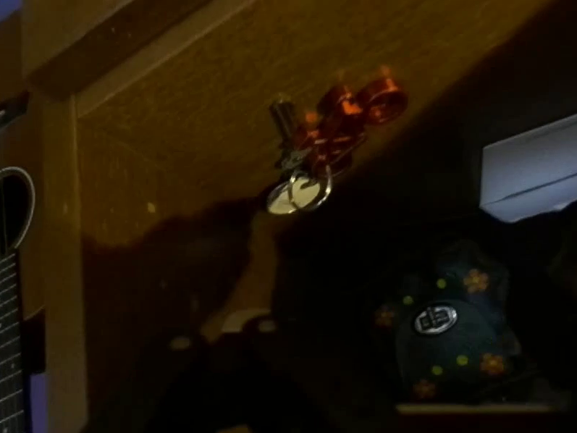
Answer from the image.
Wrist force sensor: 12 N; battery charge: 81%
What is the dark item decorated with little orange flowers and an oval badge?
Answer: It looks like a small dark fabric bag or pouch with a flower pattern.
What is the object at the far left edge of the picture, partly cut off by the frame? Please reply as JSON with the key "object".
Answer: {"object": "guitar"}
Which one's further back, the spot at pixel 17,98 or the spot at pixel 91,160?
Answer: the spot at pixel 17,98
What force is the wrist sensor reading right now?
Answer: 12 N
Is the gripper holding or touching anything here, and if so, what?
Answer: Can't tell; it's too dark
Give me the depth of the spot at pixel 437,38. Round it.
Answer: 8 inches
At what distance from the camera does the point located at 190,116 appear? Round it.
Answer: 8 inches
